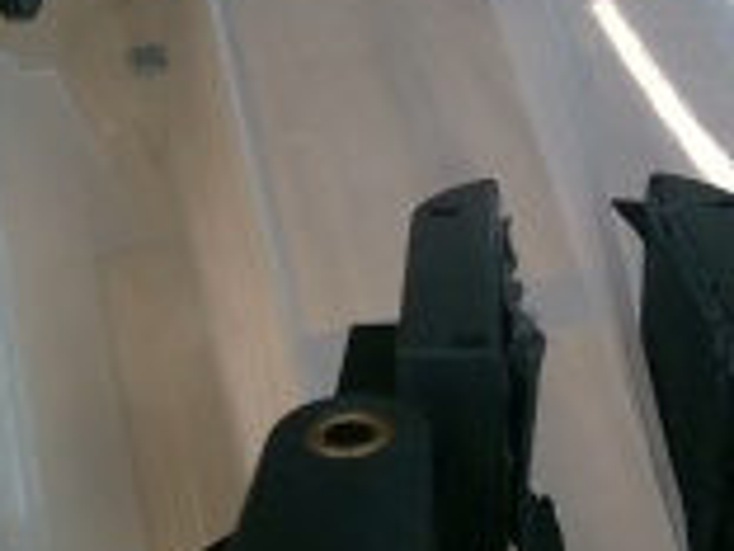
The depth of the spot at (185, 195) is 32 cm.
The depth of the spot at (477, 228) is 10 cm.
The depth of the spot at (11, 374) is 21 cm.
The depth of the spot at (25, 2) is 26 cm.
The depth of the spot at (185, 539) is 29 cm.
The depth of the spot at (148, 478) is 29 cm.
